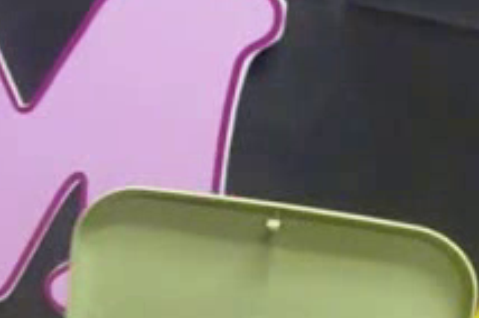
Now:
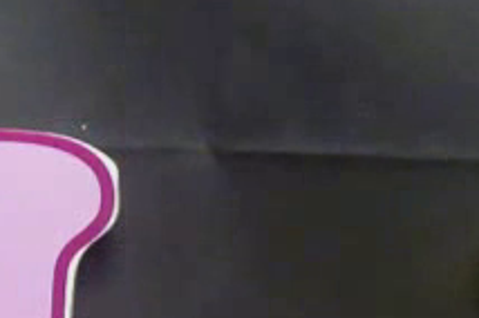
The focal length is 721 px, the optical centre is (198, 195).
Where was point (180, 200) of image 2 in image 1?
[319, 32]
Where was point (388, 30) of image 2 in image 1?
out of view
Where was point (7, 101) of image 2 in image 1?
out of view
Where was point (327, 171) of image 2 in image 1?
[418, 28]
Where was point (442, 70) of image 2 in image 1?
out of view
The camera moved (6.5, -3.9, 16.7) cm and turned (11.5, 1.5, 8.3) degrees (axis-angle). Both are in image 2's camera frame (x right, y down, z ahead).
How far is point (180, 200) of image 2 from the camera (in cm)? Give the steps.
Match in image 1: (319, 32)
Lens distortion: too large to triangulate
Estimated depth ≈ 30.5 cm
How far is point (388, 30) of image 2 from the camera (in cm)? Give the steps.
Match in image 1: out of view, so can't triangulate
Estimated depth ≈ 29.8 cm
